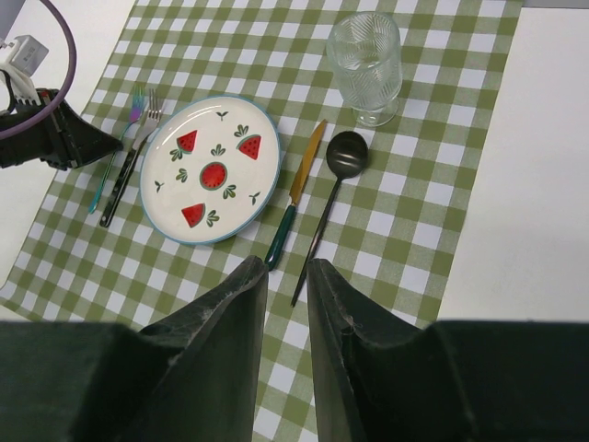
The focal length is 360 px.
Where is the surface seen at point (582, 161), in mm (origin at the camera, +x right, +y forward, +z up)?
(285, 351, 56)

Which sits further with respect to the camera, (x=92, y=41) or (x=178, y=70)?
(x=92, y=41)

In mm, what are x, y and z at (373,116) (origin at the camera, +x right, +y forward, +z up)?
(90, 401, 113)

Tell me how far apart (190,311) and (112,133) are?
1.843ft

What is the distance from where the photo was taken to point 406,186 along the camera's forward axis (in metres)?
0.398

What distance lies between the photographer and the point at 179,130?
1.669 feet

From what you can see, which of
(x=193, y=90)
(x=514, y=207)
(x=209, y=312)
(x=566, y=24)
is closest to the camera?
(x=209, y=312)

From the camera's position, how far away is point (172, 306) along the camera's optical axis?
449mm

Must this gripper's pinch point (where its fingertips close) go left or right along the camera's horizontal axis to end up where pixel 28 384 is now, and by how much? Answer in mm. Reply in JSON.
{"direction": "left", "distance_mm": 19}

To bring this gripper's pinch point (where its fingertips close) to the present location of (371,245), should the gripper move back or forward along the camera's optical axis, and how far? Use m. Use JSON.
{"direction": "forward", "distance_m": 0.244}

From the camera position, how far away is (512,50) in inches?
15.80

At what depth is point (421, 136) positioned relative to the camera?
0.408 metres

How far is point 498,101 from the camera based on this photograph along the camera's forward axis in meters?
0.391

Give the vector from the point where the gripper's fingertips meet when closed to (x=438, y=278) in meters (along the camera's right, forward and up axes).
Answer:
(0.150, 0.214, -0.042)

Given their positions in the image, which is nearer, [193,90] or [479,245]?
[479,245]

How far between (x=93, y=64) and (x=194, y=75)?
0.222 meters

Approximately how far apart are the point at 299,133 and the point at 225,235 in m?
0.157

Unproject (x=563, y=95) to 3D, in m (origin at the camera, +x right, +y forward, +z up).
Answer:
(0.283, 0.372, 0.128)

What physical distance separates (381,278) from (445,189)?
118 millimetres

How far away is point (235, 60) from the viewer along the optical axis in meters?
0.523

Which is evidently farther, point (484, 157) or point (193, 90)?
point (193, 90)

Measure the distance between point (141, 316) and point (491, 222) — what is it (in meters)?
0.423

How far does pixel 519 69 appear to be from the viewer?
39.3cm

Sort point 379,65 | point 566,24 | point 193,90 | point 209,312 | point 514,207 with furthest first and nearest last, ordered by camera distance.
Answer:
1. point 193,90
2. point 566,24
3. point 514,207
4. point 379,65
5. point 209,312

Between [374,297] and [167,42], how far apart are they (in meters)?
0.507

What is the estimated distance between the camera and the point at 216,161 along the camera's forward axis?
47.7 centimetres

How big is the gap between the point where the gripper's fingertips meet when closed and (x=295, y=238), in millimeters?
273
